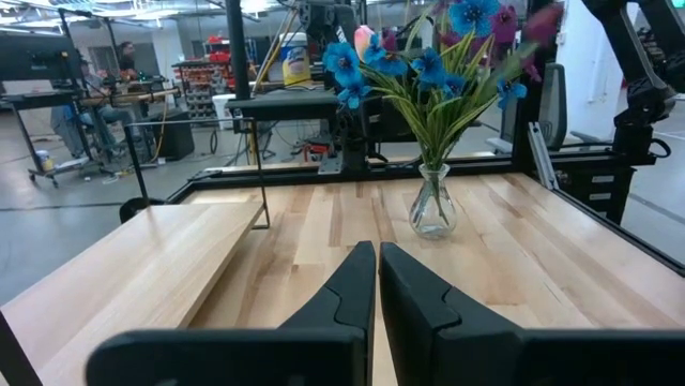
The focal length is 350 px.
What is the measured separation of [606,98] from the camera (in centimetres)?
347.8

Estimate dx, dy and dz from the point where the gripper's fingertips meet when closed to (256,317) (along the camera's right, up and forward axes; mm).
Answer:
(-119, -128, 312)

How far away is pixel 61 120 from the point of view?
387.4 cm

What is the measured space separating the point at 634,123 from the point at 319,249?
789 mm

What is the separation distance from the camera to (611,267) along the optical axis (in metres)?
0.456

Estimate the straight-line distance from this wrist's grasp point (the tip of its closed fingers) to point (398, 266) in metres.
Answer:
0.024

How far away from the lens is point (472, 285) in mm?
445

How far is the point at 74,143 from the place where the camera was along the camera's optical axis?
4006 millimetres

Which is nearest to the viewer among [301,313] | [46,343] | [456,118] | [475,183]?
[301,313]

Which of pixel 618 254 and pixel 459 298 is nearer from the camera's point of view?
pixel 459 298

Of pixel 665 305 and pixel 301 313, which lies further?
pixel 665 305

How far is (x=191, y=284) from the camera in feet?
1.325

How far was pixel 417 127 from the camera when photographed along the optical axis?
479 mm

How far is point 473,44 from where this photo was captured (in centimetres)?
43.2

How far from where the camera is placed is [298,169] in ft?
3.021

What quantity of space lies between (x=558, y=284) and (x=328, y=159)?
0.628m

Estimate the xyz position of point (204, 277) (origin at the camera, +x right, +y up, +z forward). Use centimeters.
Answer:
(-17.0, -9.7, 41.6)

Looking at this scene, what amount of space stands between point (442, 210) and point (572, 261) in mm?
188

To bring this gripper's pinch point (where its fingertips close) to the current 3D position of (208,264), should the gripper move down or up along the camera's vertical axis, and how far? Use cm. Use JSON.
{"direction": "down", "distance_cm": 6.7}

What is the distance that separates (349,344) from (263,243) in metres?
0.580

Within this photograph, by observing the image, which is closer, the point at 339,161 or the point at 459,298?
the point at 459,298

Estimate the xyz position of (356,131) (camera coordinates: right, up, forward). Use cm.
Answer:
(2.5, 14.3, 76.1)

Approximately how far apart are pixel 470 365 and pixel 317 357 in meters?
0.023

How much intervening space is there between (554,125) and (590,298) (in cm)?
186.3

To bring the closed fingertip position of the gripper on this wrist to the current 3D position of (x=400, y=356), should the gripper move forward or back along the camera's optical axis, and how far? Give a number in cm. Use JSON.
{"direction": "back", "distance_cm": 3.1}

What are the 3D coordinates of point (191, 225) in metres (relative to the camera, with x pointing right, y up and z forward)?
(-0.249, -0.046, 0.555)

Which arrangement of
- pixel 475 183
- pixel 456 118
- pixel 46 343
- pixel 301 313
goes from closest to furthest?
pixel 301 313 < pixel 46 343 < pixel 456 118 < pixel 475 183
